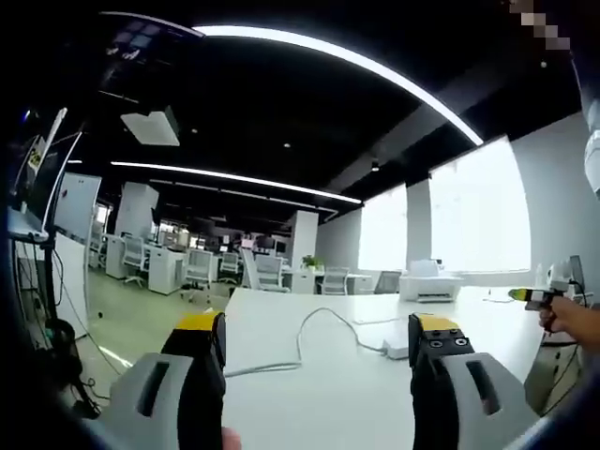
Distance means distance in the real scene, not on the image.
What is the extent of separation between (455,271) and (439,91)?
2452 millimetres

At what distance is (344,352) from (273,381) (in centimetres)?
20.2

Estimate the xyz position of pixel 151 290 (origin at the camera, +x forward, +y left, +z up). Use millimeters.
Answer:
(2355, 2770, -1120)

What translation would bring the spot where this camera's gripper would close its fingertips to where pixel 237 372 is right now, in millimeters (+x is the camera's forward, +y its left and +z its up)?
(111, 122, -191)

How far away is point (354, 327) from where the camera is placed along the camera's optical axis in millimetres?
570

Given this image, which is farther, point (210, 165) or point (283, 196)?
point (283, 196)

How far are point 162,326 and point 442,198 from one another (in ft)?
14.146

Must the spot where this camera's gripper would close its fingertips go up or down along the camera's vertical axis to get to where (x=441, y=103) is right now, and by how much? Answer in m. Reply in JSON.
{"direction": "up", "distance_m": 1.306}

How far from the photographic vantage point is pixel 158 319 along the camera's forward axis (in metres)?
1.551

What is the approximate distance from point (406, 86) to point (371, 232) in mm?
3658

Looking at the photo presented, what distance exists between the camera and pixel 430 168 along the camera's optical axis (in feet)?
9.921

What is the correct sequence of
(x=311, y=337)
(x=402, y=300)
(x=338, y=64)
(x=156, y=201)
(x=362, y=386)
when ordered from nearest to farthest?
(x=362, y=386), (x=311, y=337), (x=402, y=300), (x=338, y=64), (x=156, y=201)

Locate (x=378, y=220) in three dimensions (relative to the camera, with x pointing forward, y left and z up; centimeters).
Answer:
(448.9, -151.5, 8.5)

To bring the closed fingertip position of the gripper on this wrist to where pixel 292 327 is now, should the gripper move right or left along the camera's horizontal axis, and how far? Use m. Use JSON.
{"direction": "left", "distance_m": 0.063}

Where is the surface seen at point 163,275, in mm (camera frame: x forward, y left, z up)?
(2491, 2502, -844)

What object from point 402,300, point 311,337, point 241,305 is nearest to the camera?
point 311,337

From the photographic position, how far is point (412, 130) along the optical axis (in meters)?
2.271

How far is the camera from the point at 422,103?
174.6cm

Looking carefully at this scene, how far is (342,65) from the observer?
5.147 ft

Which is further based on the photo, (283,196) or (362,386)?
(283,196)

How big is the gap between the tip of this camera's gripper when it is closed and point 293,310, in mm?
684

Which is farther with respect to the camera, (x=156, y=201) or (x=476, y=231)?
(x=156, y=201)

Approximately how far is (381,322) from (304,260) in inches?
136.12

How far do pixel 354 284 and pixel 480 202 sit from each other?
101.44 inches

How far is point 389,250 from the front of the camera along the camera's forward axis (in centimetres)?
393.0

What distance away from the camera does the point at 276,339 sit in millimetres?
416

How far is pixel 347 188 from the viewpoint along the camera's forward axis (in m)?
4.732
